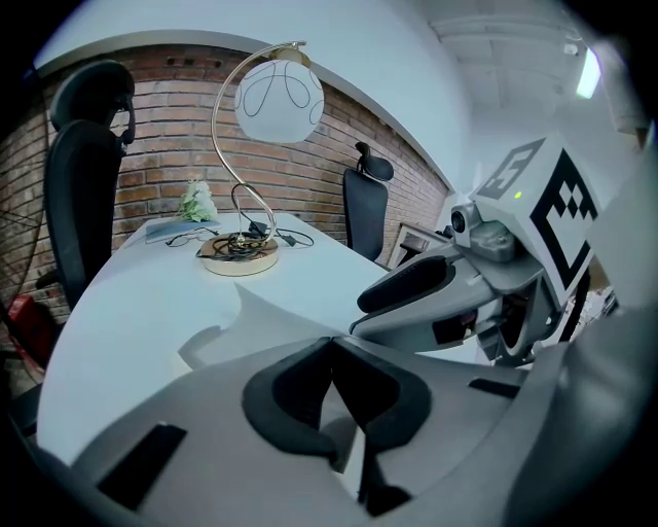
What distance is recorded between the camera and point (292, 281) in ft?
0.824

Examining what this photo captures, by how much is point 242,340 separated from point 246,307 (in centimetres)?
5.0

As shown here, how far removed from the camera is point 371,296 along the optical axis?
15.3 cm

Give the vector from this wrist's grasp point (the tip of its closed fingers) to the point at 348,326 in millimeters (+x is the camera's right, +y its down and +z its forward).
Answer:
(14, 29, 76)

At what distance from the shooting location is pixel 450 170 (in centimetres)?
151.0

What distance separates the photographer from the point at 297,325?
0.568 ft

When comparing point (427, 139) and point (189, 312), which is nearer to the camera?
point (189, 312)

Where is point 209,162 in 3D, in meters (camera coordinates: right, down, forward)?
(-0.468, -0.385, 0.443)

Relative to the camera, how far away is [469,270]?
85 millimetres

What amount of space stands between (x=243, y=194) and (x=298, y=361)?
71.8 cm

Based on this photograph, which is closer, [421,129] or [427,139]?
[421,129]

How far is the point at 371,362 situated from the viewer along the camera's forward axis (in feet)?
0.222

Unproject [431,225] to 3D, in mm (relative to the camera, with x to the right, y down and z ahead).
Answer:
(1617, -575, 2188)

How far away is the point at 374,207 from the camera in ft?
2.791

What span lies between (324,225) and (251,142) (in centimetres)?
59.3

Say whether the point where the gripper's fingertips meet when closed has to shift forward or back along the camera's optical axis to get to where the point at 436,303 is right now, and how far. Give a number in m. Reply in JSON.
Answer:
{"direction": "back", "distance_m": 0.030}

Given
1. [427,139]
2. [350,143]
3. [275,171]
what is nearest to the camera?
[275,171]

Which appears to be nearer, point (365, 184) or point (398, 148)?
point (365, 184)

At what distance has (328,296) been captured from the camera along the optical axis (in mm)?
234

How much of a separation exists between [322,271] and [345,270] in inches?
2.13

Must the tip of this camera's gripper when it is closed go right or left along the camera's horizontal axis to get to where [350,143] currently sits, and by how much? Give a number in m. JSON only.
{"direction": "right", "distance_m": 0.106}

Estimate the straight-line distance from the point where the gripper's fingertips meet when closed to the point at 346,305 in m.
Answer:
0.117

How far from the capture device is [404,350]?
0.091m

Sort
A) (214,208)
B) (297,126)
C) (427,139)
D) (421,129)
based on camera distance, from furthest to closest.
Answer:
(427,139) → (421,129) → (214,208) → (297,126)

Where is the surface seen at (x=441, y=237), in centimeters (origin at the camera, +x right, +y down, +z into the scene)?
(105.4, -23.3, 127.1)

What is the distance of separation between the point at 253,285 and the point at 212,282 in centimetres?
6.5

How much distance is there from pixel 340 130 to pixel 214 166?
656 millimetres
